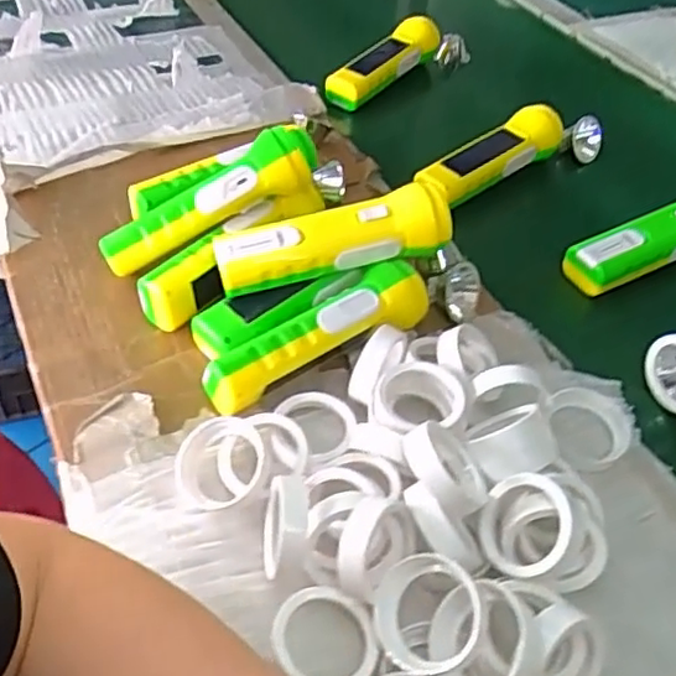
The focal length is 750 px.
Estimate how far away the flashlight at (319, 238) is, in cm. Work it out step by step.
Endpoints: (218, 272), (450, 210)
Real span ≈ 16.4 cm
Span in the image = √((450 − 218)² + (272 − 210)²) = 240 px
Distance = focal length × real span / span in the image = 750 × 16.4 / 240 = 51.2 cm
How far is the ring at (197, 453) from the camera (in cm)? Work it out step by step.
Endpoints: (218, 417), (218, 510)
Real span ≈ 5.3 cm
Span in the image = 510 − 417 = 93 px
Distance = focal length × real span / span in the image = 750 × 5.3 / 93 = 42.7 cm
